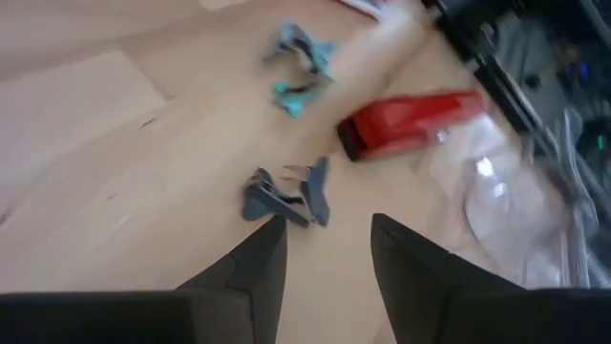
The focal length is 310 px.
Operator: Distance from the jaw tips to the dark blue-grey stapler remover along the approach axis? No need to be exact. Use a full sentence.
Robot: The fingertips would come level with the dark blue-grey stapler remover after a forward move of 60 mm.
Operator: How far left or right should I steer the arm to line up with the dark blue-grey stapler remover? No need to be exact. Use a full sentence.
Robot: Lining my fingers up with the dark blue-grey stapler remover takes a sideways move of 6 mm left.
